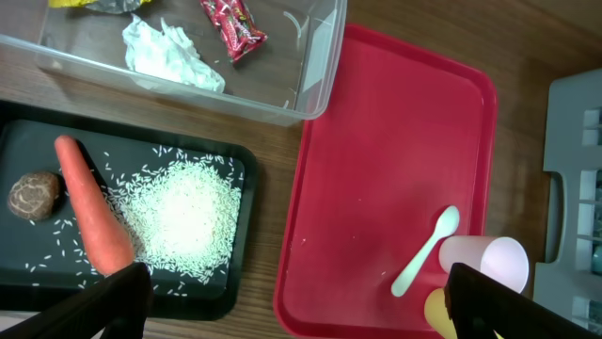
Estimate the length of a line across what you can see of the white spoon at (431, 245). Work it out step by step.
Actual size ≈ 15.4 cm
Edge pixels: (397, 296), (457, 209)
Size in the image = √((457 - 397)² + (296 - 209)²) = 106 px
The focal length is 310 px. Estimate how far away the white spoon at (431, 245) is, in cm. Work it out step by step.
Distance from the camera = focal length · actual size / size in the image = 310 · 15.4 / 106 = 45.0 cm
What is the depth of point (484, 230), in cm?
46.8
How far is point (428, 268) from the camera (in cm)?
43.2
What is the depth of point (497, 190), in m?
0.48
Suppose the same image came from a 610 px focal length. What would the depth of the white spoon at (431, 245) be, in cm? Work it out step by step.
Distance from the camera = focal length · actual size / size in the image = 610 · 15.4 / 106 = 88.6 cm
